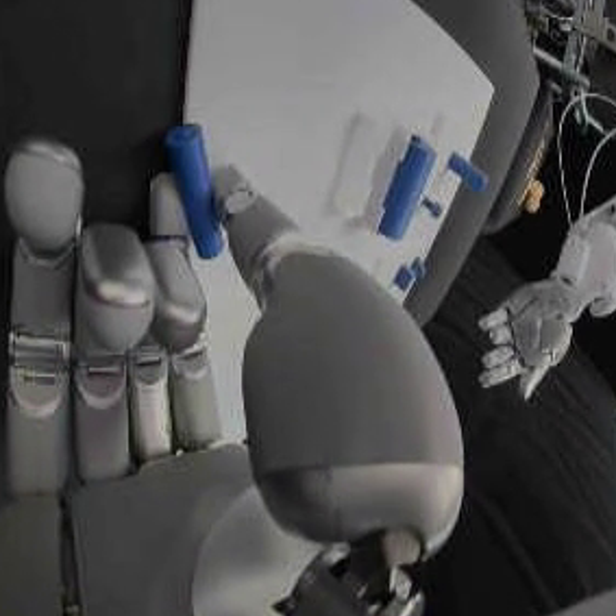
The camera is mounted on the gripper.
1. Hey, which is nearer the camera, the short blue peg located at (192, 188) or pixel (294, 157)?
The short blue peg located at (192, 188) is closer.
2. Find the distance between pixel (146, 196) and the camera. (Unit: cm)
Looks like 11.0 centimetres.
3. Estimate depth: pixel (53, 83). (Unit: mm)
59 millimetres or so.
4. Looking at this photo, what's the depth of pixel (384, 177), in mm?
It's 222 millimetres away.
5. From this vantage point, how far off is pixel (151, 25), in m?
The depth is 0.072 metres.
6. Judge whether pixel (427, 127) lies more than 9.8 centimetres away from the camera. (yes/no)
Yes.
